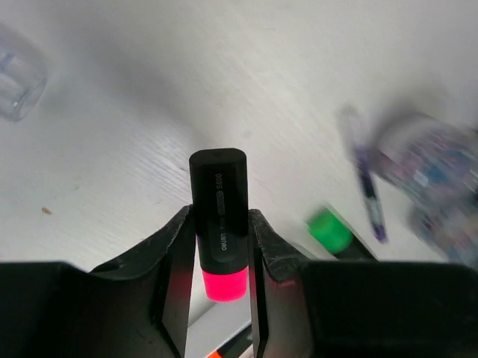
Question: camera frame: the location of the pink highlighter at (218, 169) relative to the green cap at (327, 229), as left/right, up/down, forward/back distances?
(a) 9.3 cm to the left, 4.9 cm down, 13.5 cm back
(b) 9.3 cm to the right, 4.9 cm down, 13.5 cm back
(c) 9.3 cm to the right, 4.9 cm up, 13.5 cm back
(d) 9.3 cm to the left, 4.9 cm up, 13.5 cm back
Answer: d

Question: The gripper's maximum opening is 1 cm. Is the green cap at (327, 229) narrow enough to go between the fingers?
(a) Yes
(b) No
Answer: b

